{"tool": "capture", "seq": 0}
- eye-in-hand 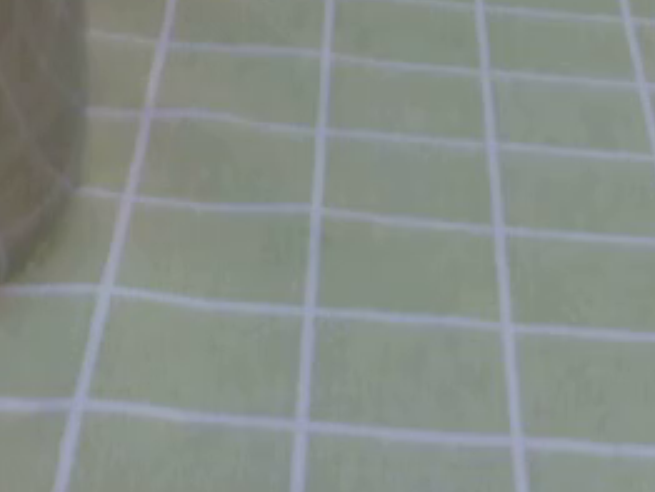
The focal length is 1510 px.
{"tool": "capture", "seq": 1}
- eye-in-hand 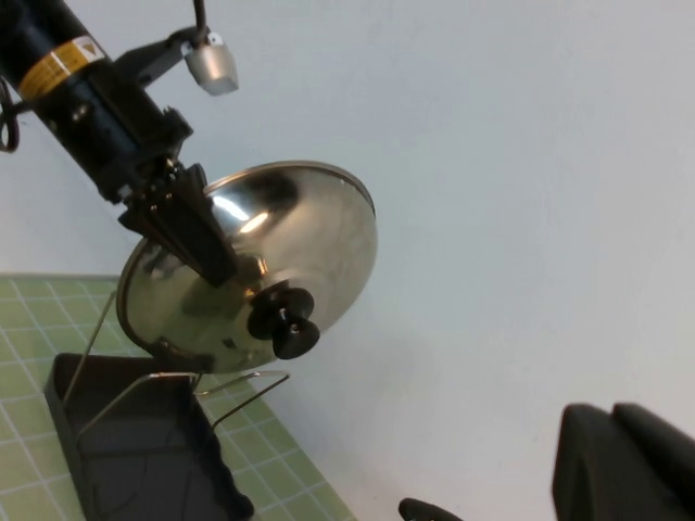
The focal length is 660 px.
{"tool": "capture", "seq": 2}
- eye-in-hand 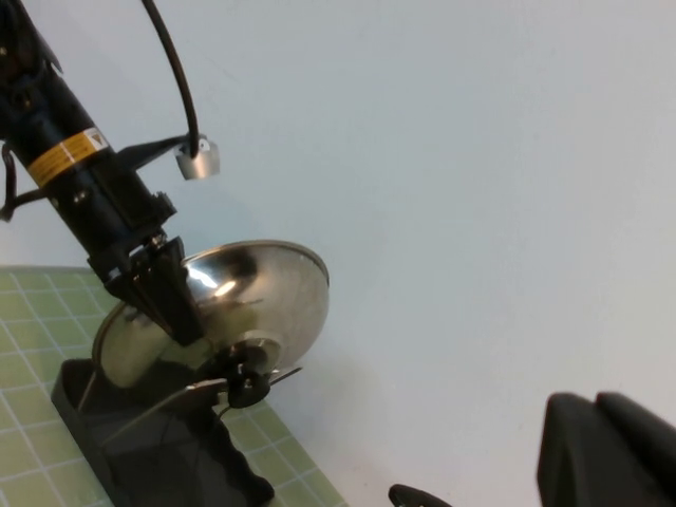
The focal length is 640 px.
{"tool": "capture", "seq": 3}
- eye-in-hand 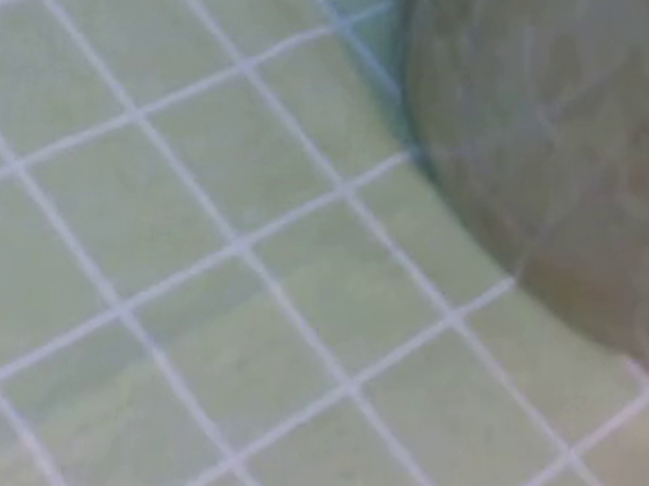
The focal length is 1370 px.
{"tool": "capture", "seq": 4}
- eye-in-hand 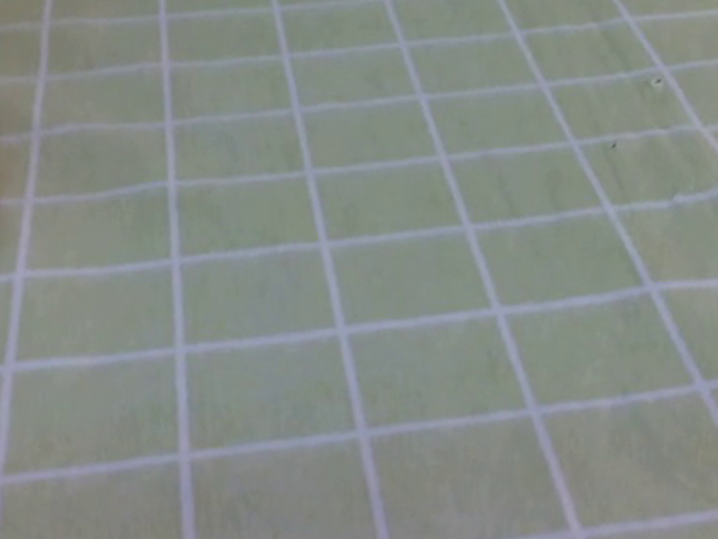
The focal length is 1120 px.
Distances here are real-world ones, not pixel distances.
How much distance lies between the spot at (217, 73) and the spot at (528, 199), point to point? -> 13.6 cm
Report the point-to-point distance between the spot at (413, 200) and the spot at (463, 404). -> 9.1 cm
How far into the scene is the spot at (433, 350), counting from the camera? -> 33.2 cm
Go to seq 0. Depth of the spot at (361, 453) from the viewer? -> 32.7 cm
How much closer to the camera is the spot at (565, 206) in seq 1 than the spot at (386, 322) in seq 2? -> 11.6 cm
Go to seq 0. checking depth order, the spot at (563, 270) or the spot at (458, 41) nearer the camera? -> The spot at (563, 270)
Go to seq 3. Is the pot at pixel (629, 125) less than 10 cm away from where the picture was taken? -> No
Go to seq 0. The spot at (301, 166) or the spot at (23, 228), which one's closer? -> The spot at (23, 228)
